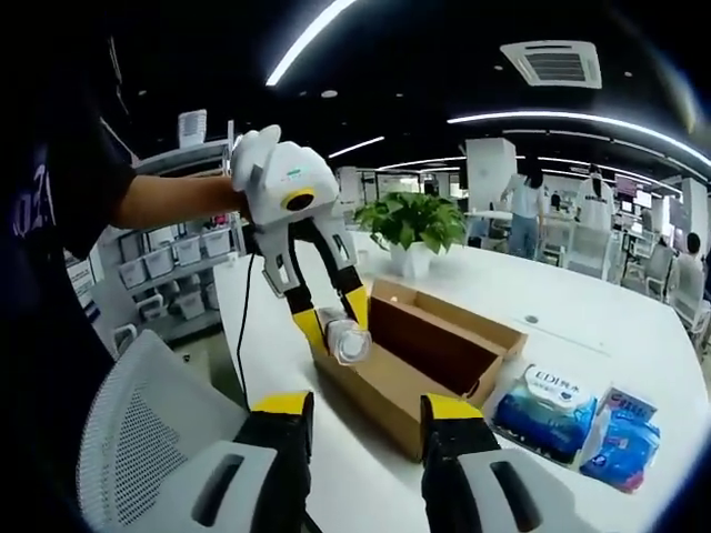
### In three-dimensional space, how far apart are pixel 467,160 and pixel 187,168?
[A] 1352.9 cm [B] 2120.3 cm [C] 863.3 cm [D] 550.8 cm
[D]

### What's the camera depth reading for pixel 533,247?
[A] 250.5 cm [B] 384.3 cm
[A]

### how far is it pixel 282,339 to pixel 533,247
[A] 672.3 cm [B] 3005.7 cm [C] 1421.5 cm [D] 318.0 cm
[D]

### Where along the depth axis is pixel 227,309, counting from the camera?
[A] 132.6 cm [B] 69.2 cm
[B]

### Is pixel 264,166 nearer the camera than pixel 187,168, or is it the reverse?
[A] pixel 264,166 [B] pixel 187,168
[A]

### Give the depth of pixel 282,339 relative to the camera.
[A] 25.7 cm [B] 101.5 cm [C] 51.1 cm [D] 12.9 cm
[C]

